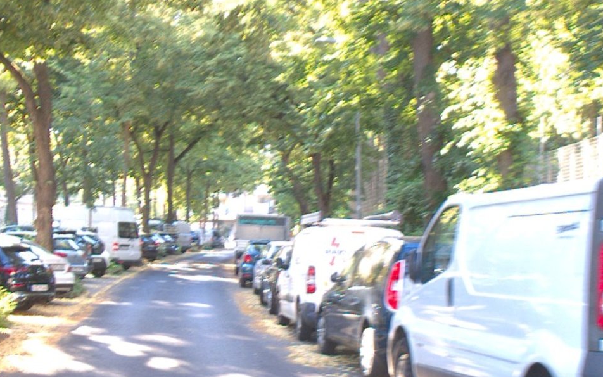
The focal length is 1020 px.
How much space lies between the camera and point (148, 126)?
179 feet

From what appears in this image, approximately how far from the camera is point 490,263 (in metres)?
7.95

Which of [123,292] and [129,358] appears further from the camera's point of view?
[123,292]

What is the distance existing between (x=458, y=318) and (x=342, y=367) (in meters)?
4.81

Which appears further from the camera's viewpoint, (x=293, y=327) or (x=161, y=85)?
(x=161, y=85)

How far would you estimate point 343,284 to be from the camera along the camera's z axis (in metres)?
13.6

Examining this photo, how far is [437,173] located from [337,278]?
468 inches

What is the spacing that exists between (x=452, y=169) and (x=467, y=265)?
52.9 feet

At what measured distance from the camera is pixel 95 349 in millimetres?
14827

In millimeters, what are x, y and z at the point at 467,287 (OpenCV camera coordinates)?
(1340, 769, 8286)

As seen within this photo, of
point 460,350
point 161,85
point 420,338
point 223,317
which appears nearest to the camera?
point 460,350

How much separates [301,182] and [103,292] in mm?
27996

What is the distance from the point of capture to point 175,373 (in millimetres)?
12139

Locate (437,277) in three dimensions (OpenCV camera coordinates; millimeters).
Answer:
(1222, 766, 9253)

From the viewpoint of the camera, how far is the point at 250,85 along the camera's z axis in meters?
43.5

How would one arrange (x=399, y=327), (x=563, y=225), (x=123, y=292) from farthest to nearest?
(x=123, y=292)
(x=399, y=327)
(x=563, y=225)

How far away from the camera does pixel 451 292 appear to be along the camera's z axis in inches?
343

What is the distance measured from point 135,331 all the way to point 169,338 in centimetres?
132

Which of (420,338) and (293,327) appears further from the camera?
(293,327)

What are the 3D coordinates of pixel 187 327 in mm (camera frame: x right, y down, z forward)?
(-2086, 2414, 18481)

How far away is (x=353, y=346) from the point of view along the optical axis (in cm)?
1393

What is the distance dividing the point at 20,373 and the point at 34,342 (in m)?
3.78

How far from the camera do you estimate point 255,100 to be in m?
43.3
